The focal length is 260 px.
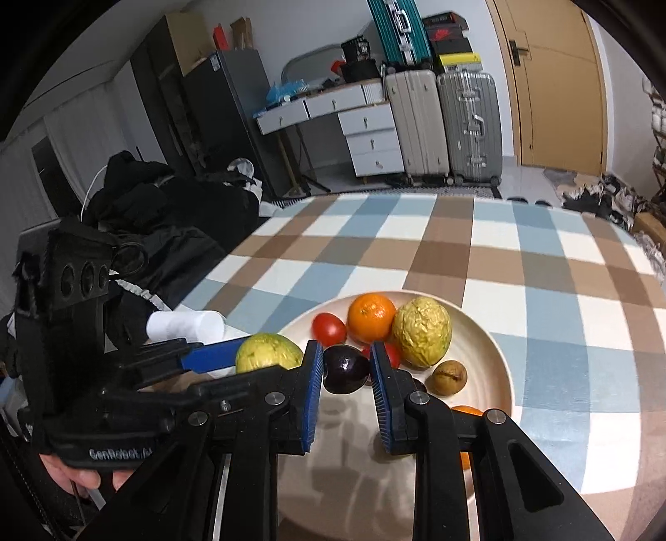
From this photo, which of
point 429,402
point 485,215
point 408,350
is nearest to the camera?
point 429,402

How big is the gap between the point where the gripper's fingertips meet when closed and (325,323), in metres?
0.102

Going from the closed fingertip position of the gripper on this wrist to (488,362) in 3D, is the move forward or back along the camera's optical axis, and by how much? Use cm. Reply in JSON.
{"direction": "forward", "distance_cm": 3.8}

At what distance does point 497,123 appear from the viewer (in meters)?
1.156

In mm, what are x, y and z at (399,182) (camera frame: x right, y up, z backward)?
(405, 776, -1748)

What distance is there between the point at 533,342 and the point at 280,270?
0.348m

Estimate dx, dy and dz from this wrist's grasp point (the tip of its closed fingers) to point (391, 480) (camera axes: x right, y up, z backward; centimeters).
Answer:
(3.2, -10.2, -1.4)

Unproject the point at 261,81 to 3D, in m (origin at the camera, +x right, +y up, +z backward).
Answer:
(-0.765, 1.890, -1.675)

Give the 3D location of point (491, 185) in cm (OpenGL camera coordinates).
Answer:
(103.1, 71.7, -147.6)

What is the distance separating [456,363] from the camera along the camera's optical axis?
0.552 feet

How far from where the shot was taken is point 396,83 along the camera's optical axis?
121.1cm

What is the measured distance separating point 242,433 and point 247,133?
224.6 centimetres

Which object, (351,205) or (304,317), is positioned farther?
(351,205)

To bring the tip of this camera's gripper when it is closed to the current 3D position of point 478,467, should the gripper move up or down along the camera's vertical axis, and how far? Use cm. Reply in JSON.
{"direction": "down", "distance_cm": 1.9}

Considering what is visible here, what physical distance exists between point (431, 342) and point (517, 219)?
0.982ft

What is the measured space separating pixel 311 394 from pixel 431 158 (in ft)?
5.966

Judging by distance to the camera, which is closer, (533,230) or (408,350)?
(408,350)

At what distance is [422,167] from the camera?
1594mm

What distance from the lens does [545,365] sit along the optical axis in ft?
0.537

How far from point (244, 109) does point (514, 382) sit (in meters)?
2.327

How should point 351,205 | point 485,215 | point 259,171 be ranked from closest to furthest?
point 485,215 → point 351,205 → point 259,171

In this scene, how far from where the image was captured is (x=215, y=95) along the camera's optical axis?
4.886ft

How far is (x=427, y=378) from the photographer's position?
19.1 centimetres

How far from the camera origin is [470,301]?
0.242 meters

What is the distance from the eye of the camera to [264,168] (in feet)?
6.382

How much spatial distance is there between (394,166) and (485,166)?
65.8 centimetres

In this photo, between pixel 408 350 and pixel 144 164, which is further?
pixel 144 164
